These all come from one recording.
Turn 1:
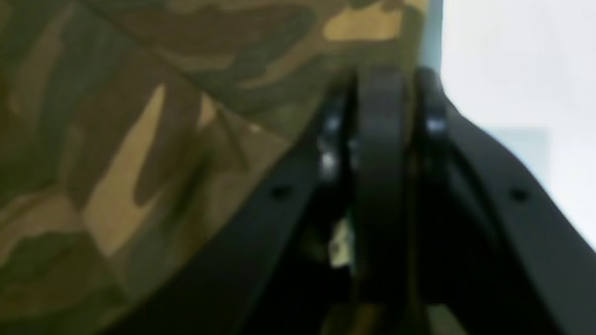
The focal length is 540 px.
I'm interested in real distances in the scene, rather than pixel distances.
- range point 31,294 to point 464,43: 14.9 centimetres
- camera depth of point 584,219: 14.5 centimetres
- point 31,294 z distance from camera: 18.1 centimetres
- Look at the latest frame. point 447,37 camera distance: 14.4 centimetres
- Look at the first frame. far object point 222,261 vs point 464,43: point 464,43
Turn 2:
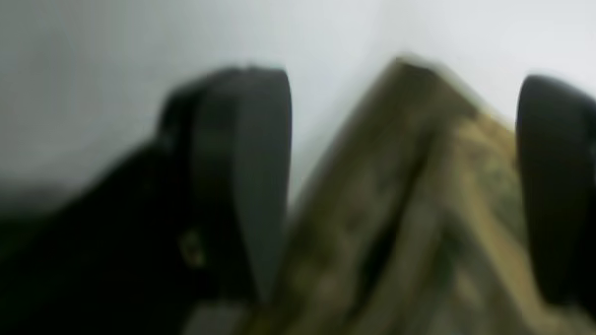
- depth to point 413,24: 20.5 centimetres
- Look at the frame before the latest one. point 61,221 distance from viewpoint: 17.5 centimetres
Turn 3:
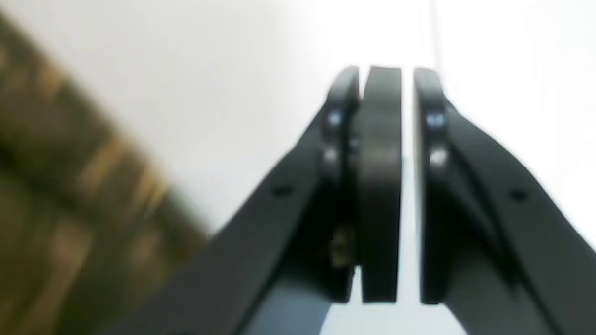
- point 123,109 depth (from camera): 22.5 centimetres
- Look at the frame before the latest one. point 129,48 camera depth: 22.4 centimetres
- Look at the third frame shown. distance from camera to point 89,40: 22.5 centimetres
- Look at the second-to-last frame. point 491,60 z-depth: 20.2 centimetres
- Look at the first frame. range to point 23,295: 18.2 centimetres
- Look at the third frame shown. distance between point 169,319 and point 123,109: 17.3 centimetres
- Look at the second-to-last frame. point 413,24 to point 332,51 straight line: 3.3 centimetres
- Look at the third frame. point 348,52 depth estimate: 20.8 centimetres
